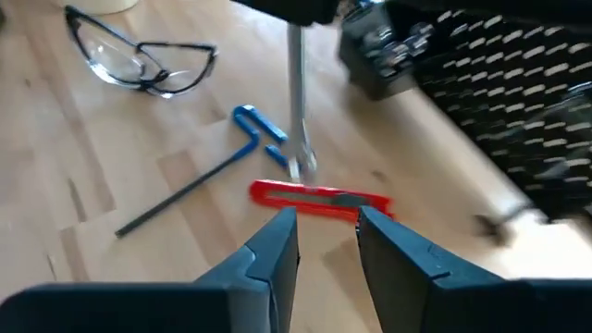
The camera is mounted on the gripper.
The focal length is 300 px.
What lateral correction lines the TCP up with the blue-handled hex key @ <249, 147>? In millimeters, please. -> Left: 66 millimetres
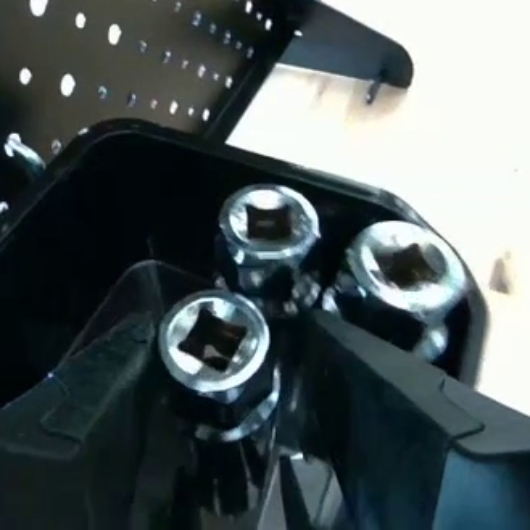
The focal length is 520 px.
What lateral correction lines the TCP up with the silver socket @ <213, 342>? In millimeters, please. -> Left: 6 millimetres
